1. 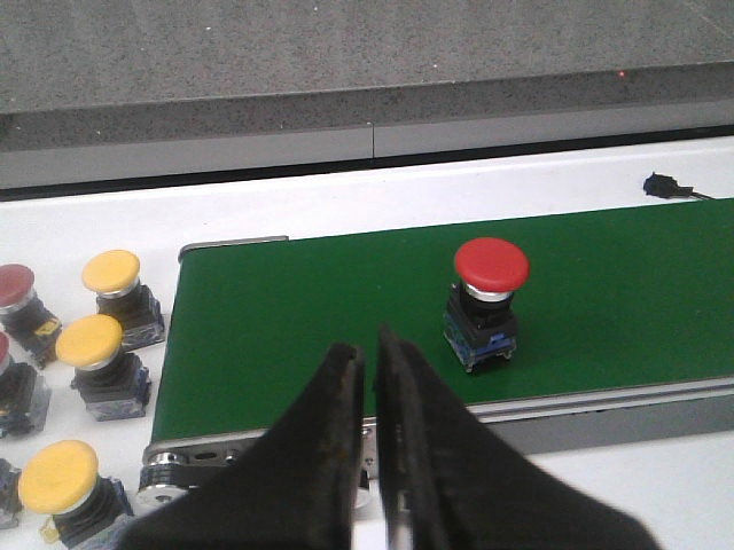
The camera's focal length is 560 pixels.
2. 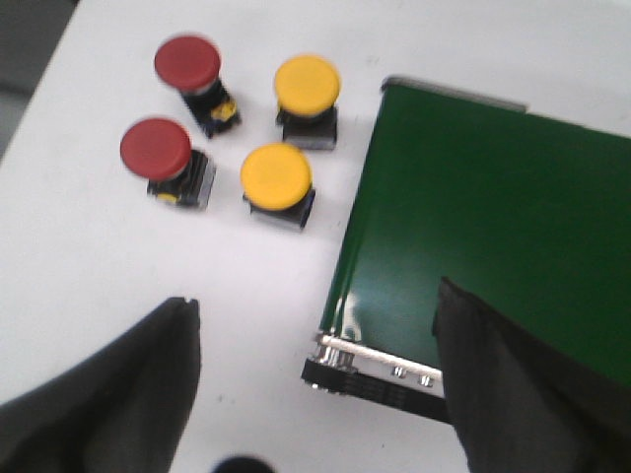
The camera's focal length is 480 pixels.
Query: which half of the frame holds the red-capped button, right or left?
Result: Left
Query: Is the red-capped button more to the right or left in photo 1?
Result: Right
